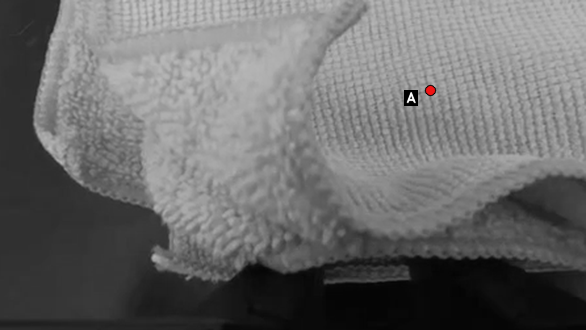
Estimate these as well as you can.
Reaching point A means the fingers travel 15 millimetres right, 36 millimetres up and 7 millimetres forward.
